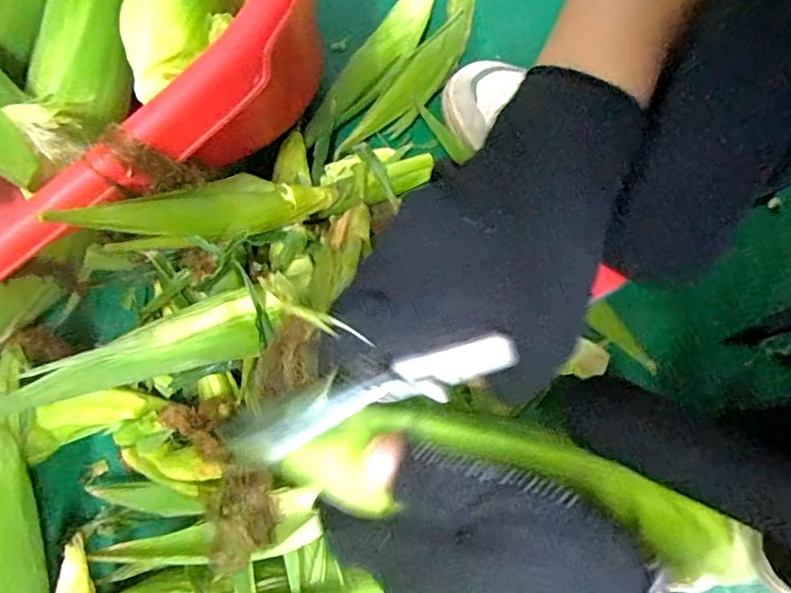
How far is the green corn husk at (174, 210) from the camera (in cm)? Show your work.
Edge pixels: (43, 218), (332, 193)
Real size parallel to the image plane ~ 20.1 cm
Apparent size = sqrt((332 - 43)**2 + (218 - 193)**2) = 290 px
Focal length ~ 560 px
Depth = focal length * real size / apparent size = 560 * 20.1 / 290 = 38.8 cm
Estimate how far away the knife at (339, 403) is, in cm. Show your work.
Edge pixels: (227, 446), (512, 342)
Real size parallel to the image plane ~ 11.7 cm
Apparent size = sqrt((512 - 227)**2 + (446 - 342)**2) = 303 px
Depth = focal length * real size / apparent size = 560 * 11.7 / 303 = 21.6 cm
